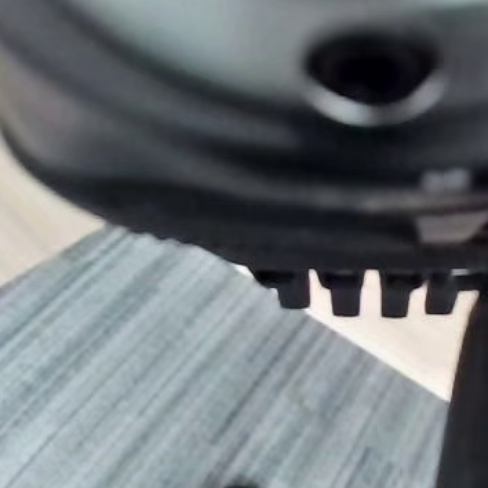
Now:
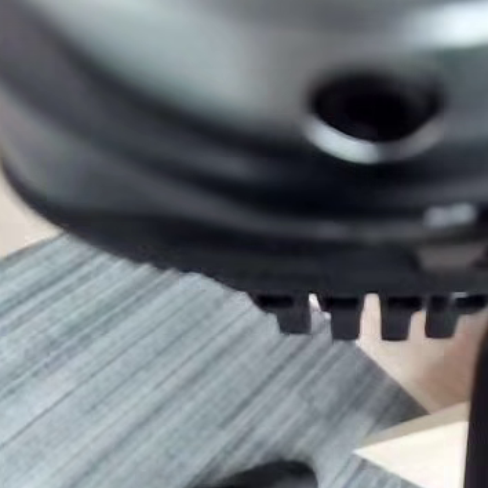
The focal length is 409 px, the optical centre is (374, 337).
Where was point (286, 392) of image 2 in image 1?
[273, 396]
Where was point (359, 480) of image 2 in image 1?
[365, 471]
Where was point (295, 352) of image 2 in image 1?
[279, 353]
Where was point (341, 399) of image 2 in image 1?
[332, 394]
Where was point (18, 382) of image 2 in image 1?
[1, 434]
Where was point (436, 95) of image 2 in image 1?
moved
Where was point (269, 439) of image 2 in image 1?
[265, 444]
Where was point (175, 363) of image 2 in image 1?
[155, 386]
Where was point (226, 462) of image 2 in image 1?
[224, 475]
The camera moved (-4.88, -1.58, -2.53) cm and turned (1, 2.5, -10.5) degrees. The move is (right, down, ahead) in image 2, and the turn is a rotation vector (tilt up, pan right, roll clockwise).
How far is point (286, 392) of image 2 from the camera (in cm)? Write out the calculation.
In image 1: (273, 396)
Lens distortion: small
Without the rotation = (273, 396) rotated by (-1, -2.5, 10.5) degrees = (244, 383)
Disparity in x = 244 - 286 = -42 px
Pixels from centre = 244 - 374 = -130 px
Depth = (focal length × move right - pixels from centre × move ahead) / disparity = (409 × (-4.88) - (-130) × (-2.53)) / (-42) = (-1995.92 - 328.9) / (-42) = -2324.82 / (-42) = 55.4 cm
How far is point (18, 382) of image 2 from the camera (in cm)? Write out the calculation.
In image 1: (1, 434)
Lens distortion: small
Without the rotation = (1, 434) rotated by (-1, -2.5, 10.5) degrees = (-47, 371)
Disparity in x = -47 - 18 = -65 px
Pixels from centre = -47 - 374 = -421 px
Depth = (focal length × move right - pixels from centre × move ahead) / disparity = (409 × (-4.88) - (-421) × (-2.53)) / (-65) = (-1995.92 - 1065.13) / (-65) = -3061.05 / (-65) = 47.1 cm
